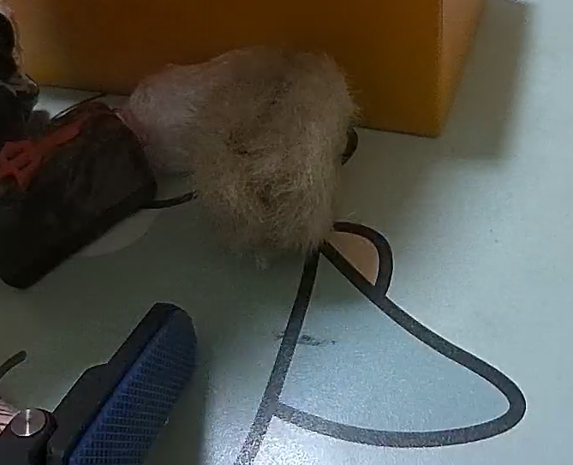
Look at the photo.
the depth at the orange box at (280,2)? A rough figure will do.
Answer:
Approximately 15 centimetres
Find the distance between point (178,231) and the camera. A rough figure will do.
Answer:
Approximately 16 centimetres
From where the camera is, is point (383,283) the more distant one compared to point (150,174)? Write 1 for yes and 0 for no.
Answer:
0
